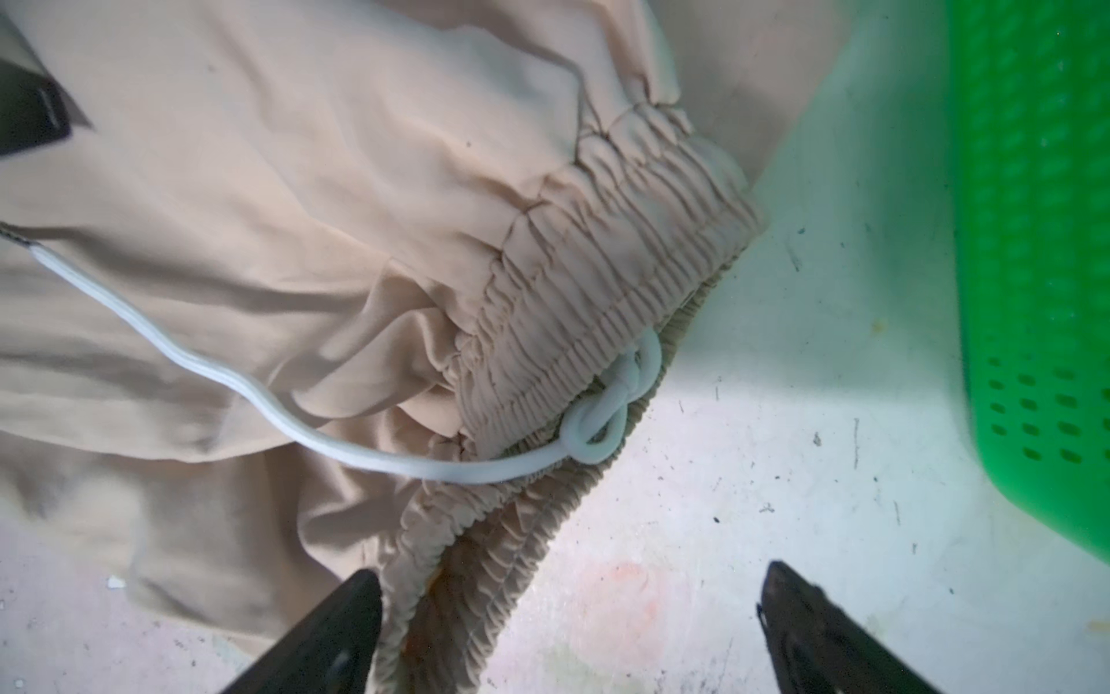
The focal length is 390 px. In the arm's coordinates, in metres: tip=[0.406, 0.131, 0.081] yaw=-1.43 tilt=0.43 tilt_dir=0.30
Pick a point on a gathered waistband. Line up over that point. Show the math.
Gathered waistband: at (600, 269)
Spot straight below the gripper: (568, 479)
Offset right in the picture ≈ 0.010 m
Offset up in the picture ≈ 0.070 m
Picture right, in the arm's axes = (cos(yaw), sin(yaw)) = (cos(-1.43), sin(-1.43)) = (0.140, -0.990)
Picture up, in the arm's axes = (-sin(yaw), cos(yaw)) = (0.990, 0.140)
Move = offset right * picture right + offset up * picture up = 0.010 * (0.140, -0.990) + 0.070 * (0.990, 0.140) = (0.071, 0.000) m
Target = tip + move = (0.406, 0.131) + (0.071, 0.000) = (0.477, 0.131) m
Distance to move = sqrt(0.071^2 + 0.000^2) = 0.071 m
Lined up before moving (within 0.02 m)? 0.071 >= 0.02, so no
